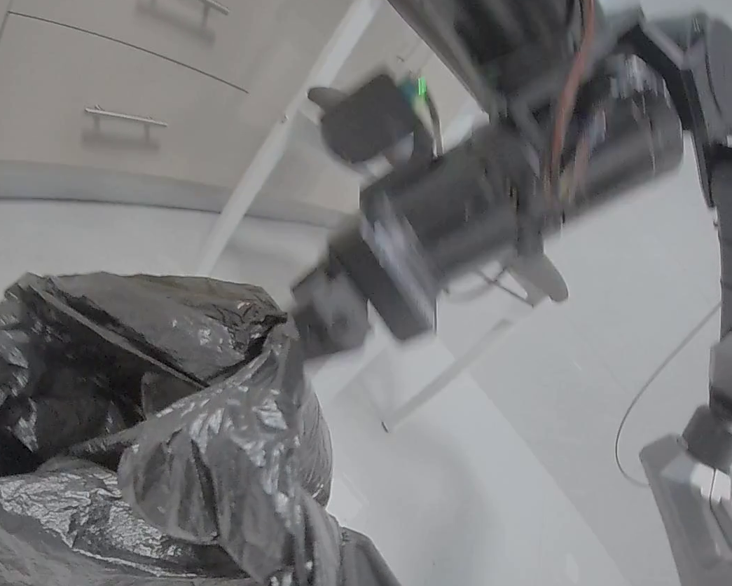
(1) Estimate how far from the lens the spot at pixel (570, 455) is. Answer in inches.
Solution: 44.7 inches
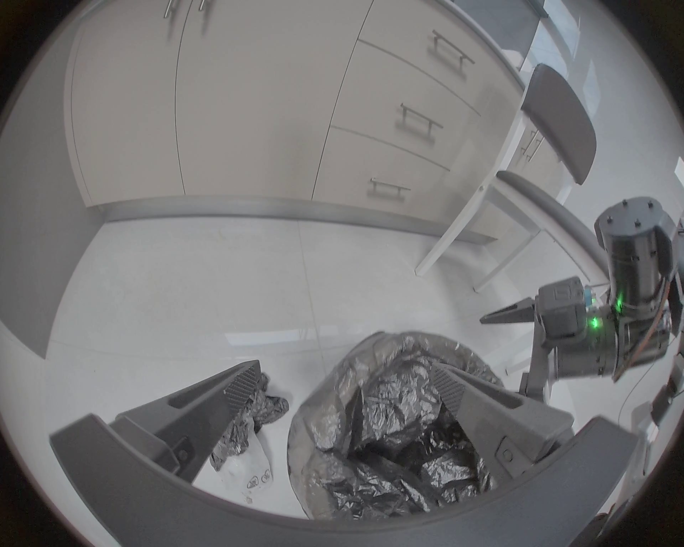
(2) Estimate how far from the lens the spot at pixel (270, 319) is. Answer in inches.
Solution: 15.2 inches
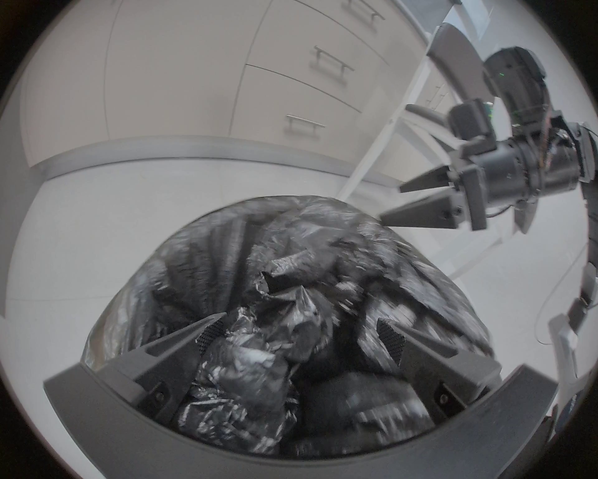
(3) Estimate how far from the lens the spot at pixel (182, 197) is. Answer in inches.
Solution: 14.4 inches
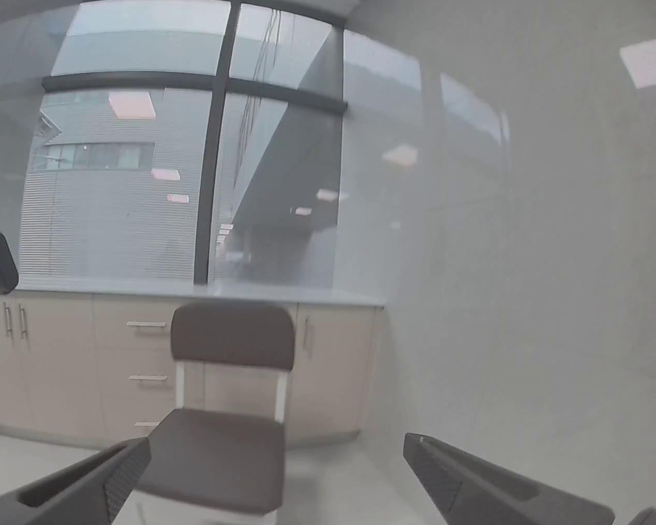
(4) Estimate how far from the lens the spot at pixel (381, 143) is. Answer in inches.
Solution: 53.7 inches
